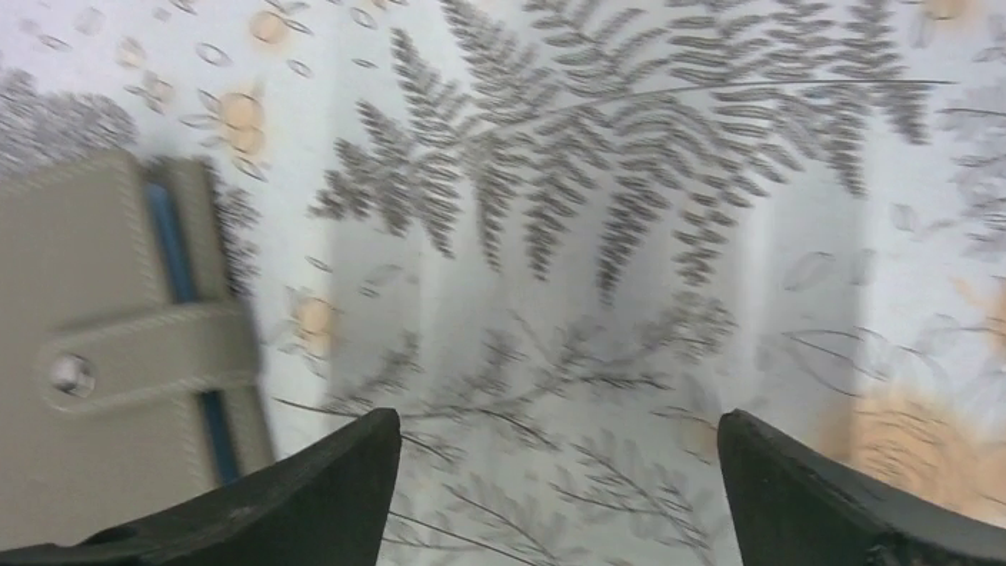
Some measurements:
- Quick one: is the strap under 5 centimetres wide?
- Yep.
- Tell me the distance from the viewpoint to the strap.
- 15.1 centimetres.
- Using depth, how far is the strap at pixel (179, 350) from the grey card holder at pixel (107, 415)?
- 2.7 centimetres.
